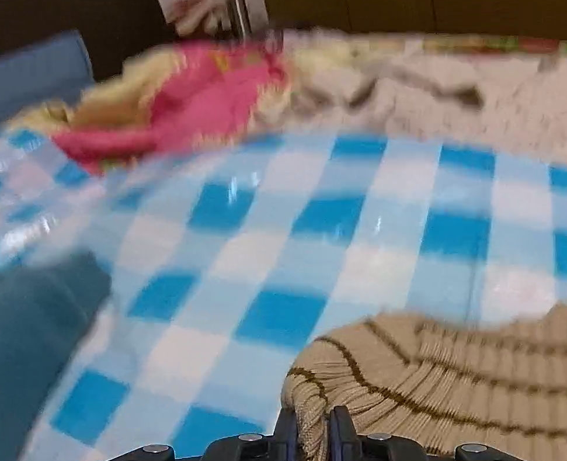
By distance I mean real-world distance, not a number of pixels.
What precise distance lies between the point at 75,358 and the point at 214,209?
190mm

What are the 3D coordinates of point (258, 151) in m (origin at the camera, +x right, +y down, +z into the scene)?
(-0.027, -0.086, 0.467)

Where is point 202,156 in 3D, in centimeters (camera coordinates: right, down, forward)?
(-9.4, -8.8, 50.0)

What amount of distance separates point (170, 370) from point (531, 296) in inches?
10.33

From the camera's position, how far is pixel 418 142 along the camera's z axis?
1.412 feet

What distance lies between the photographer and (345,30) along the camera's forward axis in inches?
79.36

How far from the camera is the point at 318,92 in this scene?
65.9cm

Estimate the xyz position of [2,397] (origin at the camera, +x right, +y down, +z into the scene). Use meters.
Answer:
(-0.209, 0.109, 0.252)

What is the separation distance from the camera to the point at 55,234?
1.405 ft

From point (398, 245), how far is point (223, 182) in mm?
191

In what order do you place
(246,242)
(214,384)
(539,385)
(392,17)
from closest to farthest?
(539,385) < (214,384) < (246,242) < (392,17)

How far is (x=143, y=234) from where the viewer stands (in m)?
0.413

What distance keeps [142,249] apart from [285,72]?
616 millimetres

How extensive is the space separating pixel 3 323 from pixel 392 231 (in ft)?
1.045

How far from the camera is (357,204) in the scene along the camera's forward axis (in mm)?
380

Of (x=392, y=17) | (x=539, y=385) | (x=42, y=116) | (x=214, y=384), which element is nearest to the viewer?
(x=539, y=385)

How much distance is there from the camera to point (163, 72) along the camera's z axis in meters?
0.731

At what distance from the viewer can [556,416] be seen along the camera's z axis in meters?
0.149

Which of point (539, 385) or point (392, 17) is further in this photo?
point (392, 17)

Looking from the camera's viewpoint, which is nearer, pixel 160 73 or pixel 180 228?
pixel 180 228

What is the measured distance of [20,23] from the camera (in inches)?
32.30

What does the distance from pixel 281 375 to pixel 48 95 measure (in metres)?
0.843

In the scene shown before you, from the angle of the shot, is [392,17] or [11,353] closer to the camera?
[11,353]
